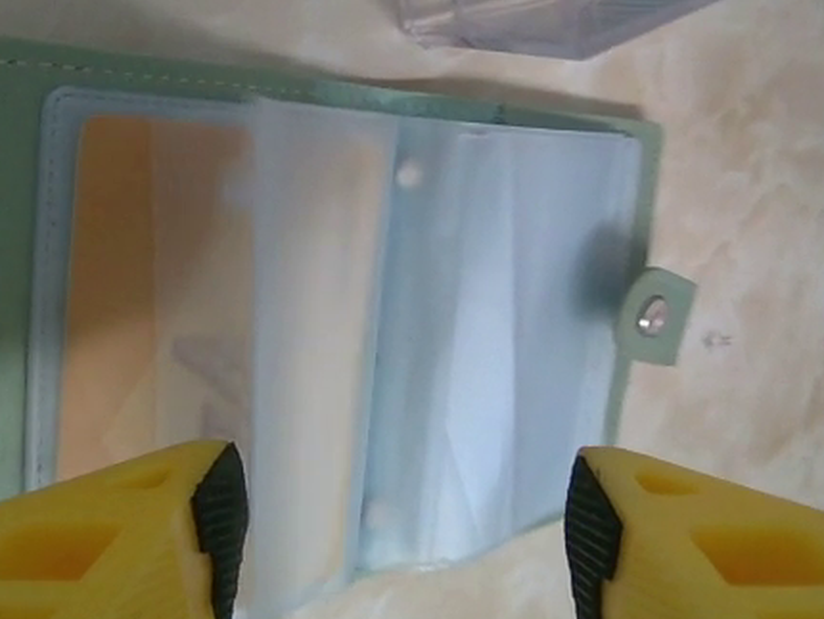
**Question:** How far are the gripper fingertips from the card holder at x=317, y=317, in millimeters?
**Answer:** 57mm

